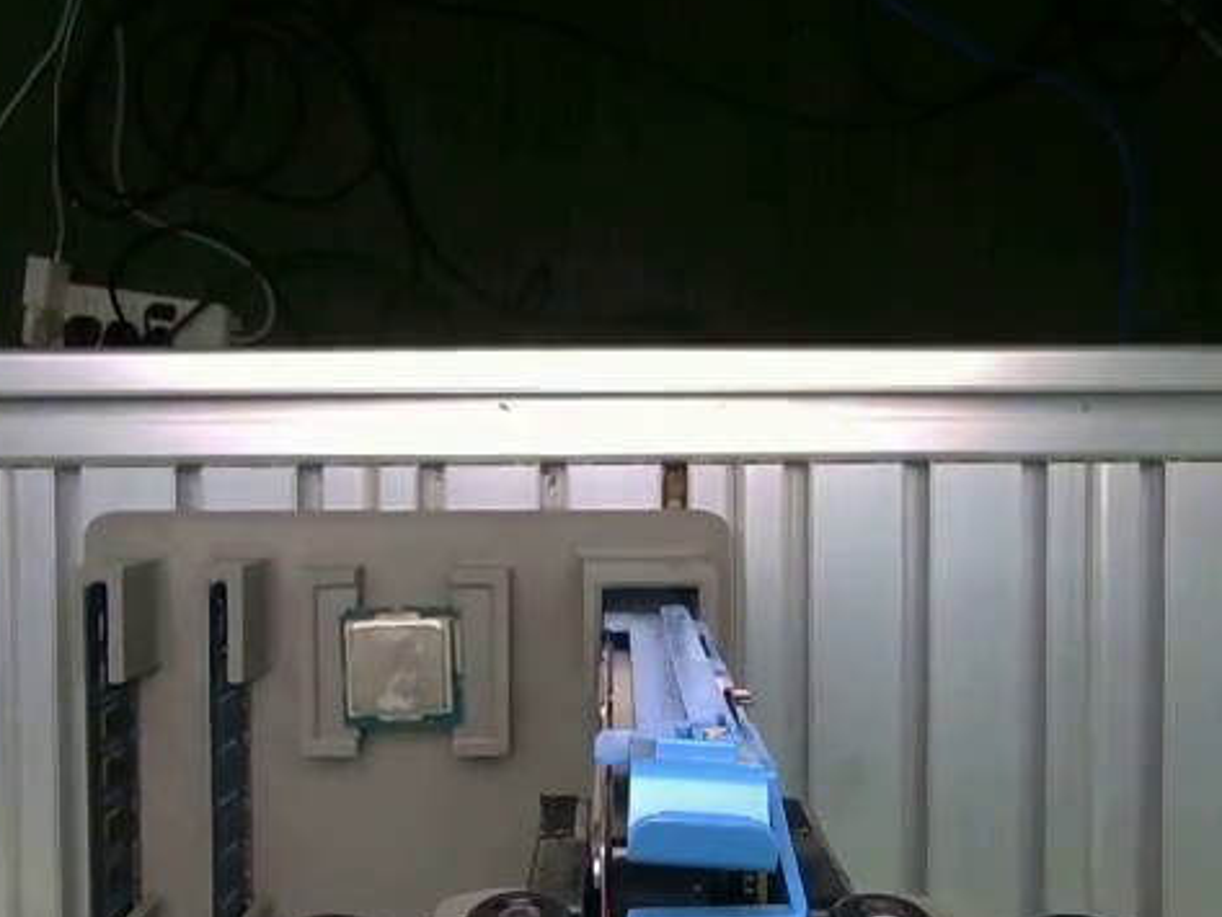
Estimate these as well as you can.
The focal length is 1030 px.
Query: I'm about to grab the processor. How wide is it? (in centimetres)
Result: Around 3.5 cm, I'd say.
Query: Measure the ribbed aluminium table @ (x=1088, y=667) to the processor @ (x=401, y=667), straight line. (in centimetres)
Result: Just about 22.6 cm.
